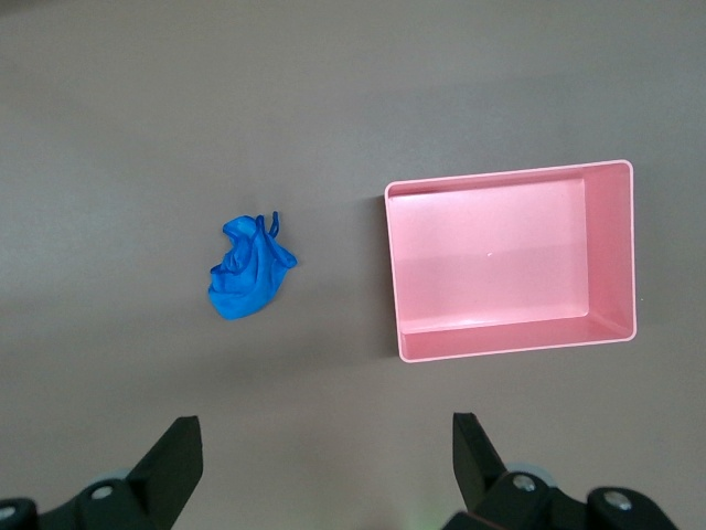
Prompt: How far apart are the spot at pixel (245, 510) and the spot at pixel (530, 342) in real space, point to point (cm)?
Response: distance from the spot at pixel (245, 510) to the spot at pixel (530, 342) is roughly 53.9 centimeters

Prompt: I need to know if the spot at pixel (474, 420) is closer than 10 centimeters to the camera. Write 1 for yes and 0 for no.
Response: 0

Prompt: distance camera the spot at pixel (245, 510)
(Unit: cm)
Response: The picture puts the spot at pixel (245, 510) at a depth of 71.2 centimeters.

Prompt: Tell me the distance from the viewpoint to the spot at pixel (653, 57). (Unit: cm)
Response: The picture puts the spot at pixel (653, 57) at a depth of 61.3 centimeters.

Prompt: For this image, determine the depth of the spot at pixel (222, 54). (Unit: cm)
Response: The distance between the camera and the spot at pixel (222, 54) comes out to 61.6 centimeters.

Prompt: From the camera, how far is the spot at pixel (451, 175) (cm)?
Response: The spot at pixel (451, 175) has a depth from the camera of 63.8 centimeters.

